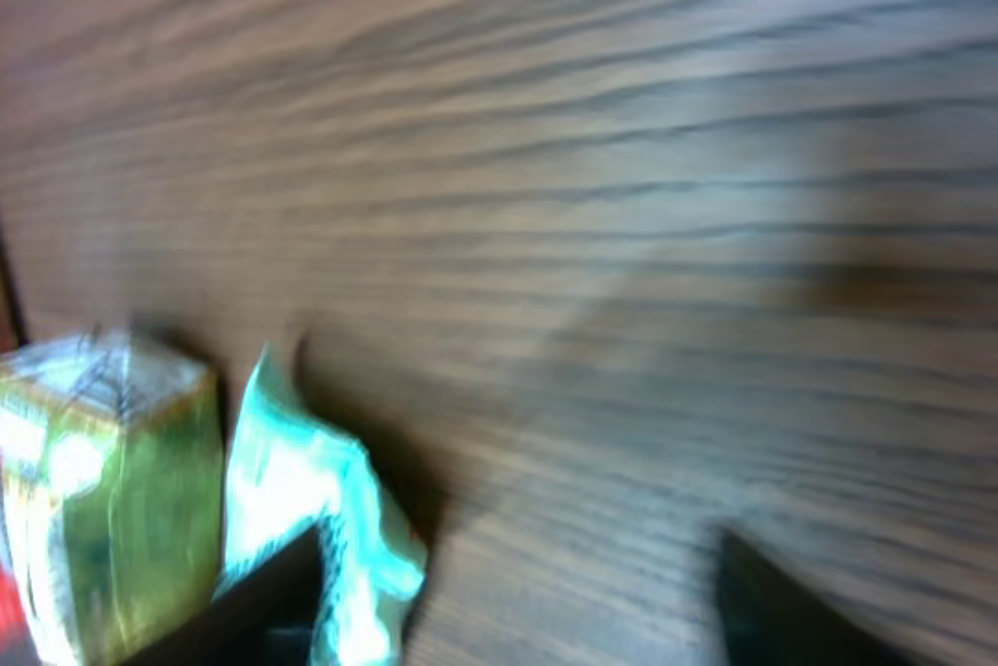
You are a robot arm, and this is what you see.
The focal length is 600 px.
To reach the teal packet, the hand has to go left.
